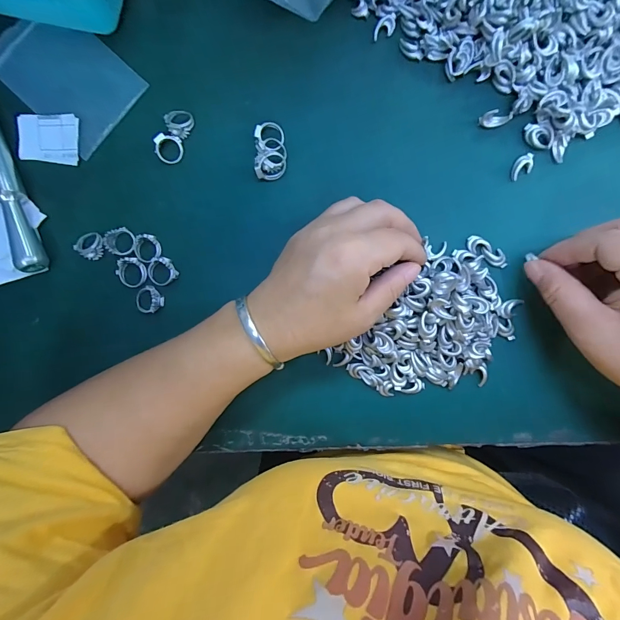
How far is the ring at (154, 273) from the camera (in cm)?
27.3
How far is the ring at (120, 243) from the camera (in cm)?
27.5
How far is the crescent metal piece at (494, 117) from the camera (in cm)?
24.9
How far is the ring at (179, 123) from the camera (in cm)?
26.8
